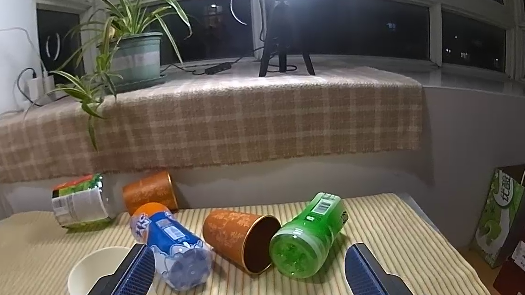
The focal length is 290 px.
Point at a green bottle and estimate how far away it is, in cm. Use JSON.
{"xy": [306, 237], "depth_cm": 29.2}
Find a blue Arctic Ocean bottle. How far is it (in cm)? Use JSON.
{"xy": [172, 249], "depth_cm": 28.4}
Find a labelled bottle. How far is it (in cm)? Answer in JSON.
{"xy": [82, 203], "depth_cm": 38.9}
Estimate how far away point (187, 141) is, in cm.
45.7
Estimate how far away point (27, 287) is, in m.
0.282
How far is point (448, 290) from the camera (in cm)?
25.2
